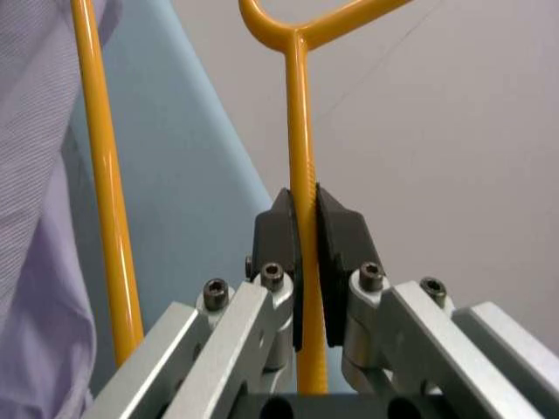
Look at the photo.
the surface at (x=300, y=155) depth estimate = 13 centimetres
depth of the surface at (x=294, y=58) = 15 centimetres
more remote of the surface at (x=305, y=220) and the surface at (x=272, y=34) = the surface at (x=272, y=34)
